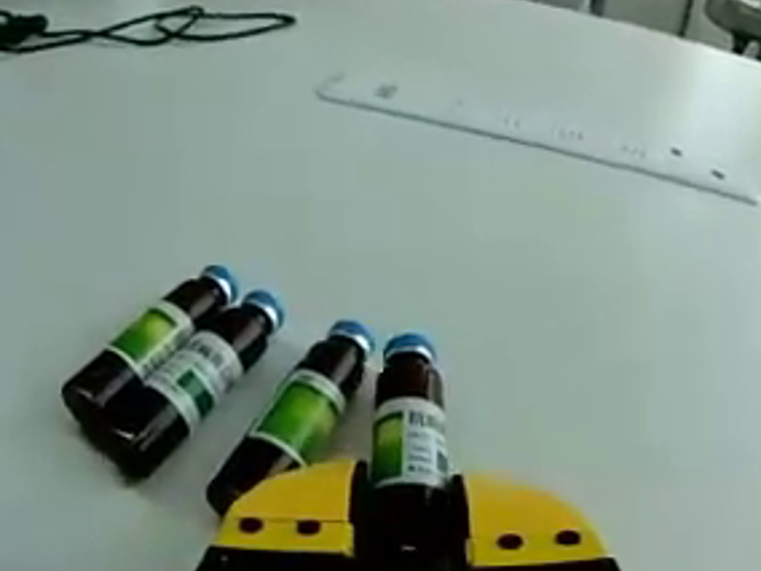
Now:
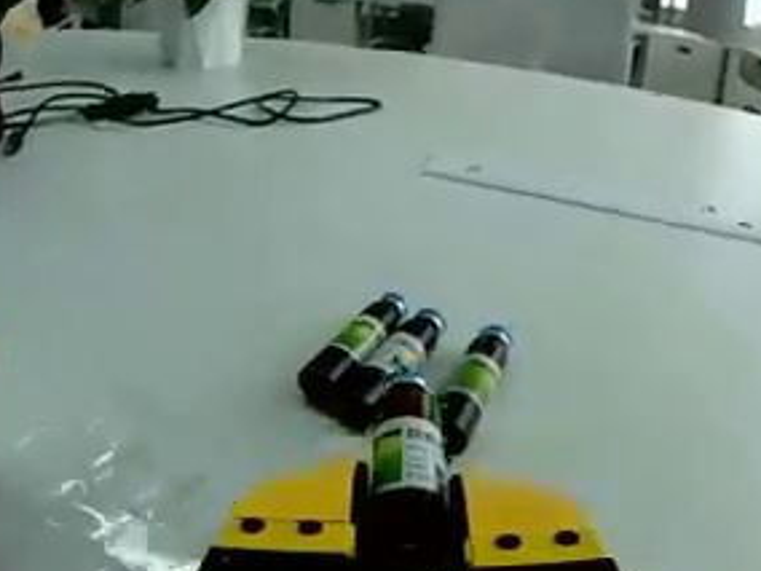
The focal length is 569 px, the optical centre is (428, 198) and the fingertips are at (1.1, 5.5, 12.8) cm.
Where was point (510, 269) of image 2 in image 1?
[432, 214]
